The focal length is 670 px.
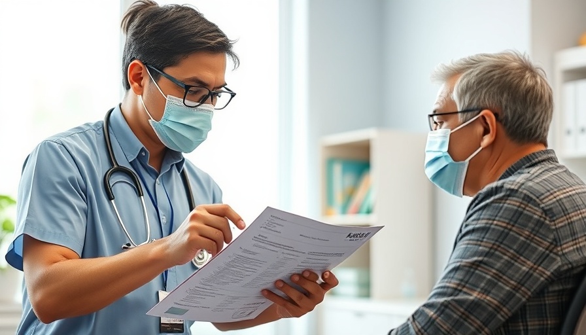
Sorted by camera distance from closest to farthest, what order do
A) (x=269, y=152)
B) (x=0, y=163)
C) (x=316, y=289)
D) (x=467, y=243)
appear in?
1. (x=467, y=243)
2. (x=316, y=289)
3. (x=0, y=163)
4. (x=269, y=152)

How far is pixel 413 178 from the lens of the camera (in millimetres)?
3359

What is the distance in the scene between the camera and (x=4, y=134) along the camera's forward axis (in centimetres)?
296

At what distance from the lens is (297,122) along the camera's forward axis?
3.61 meters

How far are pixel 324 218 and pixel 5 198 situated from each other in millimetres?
1532

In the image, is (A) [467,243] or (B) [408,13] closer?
(A) [467,243]

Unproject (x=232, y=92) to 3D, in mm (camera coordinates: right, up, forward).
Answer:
(-153, 189, 1686)

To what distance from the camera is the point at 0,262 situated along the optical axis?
288 cm

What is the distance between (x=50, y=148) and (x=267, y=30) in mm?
2294

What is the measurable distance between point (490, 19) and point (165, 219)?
7.29 ft

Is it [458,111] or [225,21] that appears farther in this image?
[225,21]

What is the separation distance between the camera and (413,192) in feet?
11.0

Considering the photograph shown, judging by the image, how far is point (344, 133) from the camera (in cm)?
371

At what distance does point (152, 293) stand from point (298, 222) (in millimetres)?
493

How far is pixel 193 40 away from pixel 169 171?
0.34 metres

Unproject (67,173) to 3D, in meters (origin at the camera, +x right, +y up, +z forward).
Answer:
(-0.47, -0.01, 1.39)

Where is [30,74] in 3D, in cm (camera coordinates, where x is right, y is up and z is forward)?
(-119, 42, 302)

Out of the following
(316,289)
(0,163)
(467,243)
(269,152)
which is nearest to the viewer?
(467,243)

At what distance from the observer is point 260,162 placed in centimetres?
350

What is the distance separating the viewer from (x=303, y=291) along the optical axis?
147 cm

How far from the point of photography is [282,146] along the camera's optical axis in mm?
3578

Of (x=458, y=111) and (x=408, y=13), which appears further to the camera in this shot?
(x=408, y=13)

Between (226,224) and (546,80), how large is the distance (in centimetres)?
77
